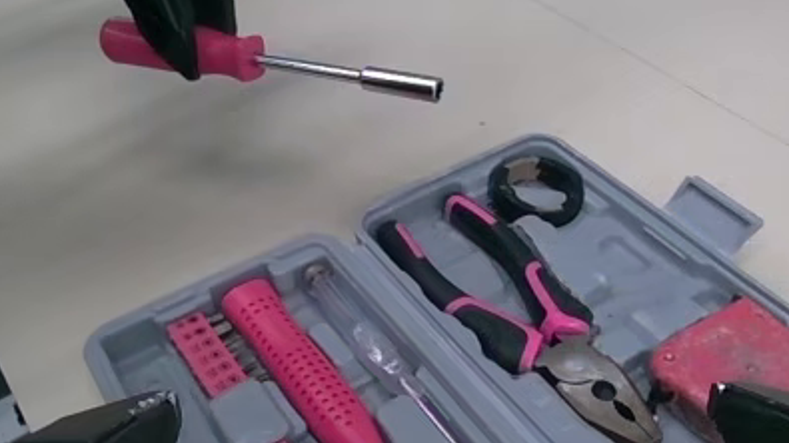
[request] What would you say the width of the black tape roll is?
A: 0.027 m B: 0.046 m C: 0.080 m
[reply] B
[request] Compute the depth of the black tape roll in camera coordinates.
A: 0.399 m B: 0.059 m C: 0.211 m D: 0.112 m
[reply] A
